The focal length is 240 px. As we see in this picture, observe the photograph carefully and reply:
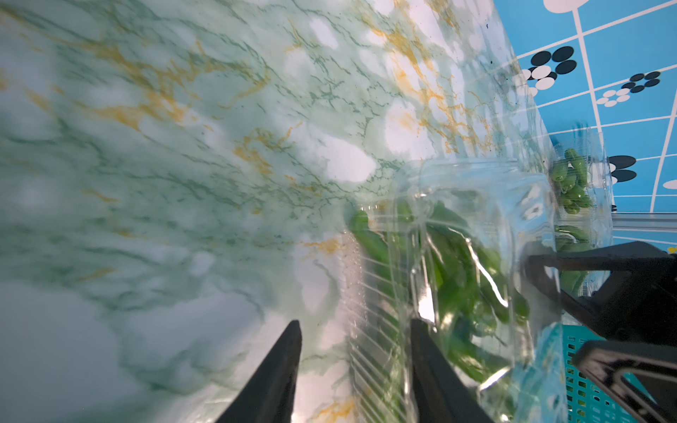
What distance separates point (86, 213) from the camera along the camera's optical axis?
0.074 meters

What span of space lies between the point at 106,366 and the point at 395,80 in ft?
0.647

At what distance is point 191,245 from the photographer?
9.1 centimetres

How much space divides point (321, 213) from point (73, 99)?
9.7cm

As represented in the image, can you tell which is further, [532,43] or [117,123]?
[532,43]

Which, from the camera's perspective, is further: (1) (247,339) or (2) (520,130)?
(2) (520,130)

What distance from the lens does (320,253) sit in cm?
12.7

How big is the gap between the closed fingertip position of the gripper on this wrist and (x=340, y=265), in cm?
4.3

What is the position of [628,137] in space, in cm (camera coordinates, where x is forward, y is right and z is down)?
(45.8, 54.0, -11.0)

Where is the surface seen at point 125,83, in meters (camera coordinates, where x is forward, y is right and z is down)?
(0.081, -0.077, -0.037)

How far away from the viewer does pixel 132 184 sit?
8.1 cm

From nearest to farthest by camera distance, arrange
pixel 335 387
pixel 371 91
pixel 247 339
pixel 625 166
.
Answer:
1. pixel 247 339
2. pixel 335 387
3. pixel 371 91
4. pixel 625 166

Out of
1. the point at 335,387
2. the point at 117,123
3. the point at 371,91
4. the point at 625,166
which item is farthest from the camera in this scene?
the point at 625,166

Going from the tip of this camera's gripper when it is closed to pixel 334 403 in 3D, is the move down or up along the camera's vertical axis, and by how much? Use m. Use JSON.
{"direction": "down", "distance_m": 0.054}

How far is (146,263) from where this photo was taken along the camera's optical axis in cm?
8.2

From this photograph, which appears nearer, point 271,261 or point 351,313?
point 271,261

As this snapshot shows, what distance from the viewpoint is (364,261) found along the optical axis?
0.143 metres

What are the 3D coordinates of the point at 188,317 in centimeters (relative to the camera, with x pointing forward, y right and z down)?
(8.9, -6.1, 4.2)

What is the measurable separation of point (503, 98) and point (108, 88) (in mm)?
388

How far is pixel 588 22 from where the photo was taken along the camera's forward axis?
12.46 inches

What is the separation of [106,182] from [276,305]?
76mm

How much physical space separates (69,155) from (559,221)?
64.4 centimetres

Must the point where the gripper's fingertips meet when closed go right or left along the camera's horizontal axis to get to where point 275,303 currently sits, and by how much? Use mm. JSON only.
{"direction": "left", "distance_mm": 35}

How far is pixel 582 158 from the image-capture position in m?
0.455

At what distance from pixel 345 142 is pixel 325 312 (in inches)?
3.55

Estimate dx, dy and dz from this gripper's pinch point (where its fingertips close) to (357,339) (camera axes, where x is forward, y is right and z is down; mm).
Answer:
(44, 5, 27)

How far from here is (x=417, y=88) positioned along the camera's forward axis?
191 millimetres
